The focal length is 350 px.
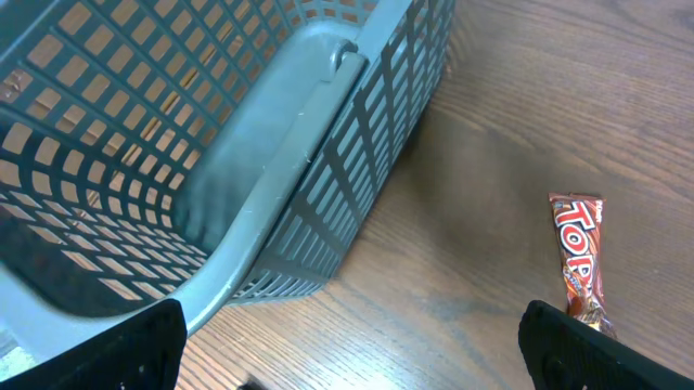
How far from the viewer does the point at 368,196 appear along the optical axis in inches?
13.76

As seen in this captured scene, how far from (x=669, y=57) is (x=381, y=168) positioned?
1.259 feet

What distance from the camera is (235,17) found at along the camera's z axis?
41.9cm

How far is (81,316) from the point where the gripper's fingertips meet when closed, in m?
0.119

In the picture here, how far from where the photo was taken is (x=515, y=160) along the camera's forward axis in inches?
16.06

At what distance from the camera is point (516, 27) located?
0.475m

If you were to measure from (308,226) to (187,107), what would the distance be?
280 millimetres

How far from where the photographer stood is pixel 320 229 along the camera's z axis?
0.251m

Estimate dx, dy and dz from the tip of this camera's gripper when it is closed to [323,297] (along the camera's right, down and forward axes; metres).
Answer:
(-0.029, 0.081, 0.300)

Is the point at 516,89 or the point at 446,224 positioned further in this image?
the point at 516,89

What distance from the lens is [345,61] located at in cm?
15.9

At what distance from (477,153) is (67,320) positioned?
399 mm

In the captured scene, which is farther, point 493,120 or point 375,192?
point 493,120

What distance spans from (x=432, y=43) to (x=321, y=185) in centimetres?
18.3

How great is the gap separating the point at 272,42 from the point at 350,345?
0.400 meters

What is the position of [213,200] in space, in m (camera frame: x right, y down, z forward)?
(-0.171, 0.007, 0.439)

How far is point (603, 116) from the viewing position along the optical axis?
40.7 cm

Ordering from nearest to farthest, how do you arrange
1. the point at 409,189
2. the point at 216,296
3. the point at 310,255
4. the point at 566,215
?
the point at 216,296
the point at 310,255
the point at 566,215
the point at 409,189

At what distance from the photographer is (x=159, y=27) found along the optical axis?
353 millimetres

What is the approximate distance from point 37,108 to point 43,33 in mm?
62

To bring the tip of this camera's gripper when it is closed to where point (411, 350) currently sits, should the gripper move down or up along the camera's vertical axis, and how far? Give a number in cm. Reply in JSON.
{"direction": "down", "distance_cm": 12.5}

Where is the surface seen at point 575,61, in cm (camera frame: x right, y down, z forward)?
(28.4, -17.0, 44.0)

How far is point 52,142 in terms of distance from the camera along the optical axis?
0.312 metres

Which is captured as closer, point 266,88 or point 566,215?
point 566,215

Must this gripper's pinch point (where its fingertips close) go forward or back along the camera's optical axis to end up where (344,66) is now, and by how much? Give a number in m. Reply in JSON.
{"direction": "forward", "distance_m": 0.063}

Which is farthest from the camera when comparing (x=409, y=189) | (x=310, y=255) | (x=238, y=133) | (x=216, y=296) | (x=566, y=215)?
(x=238, y=133)

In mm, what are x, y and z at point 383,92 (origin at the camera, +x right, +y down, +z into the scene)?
(23, -71, 245)
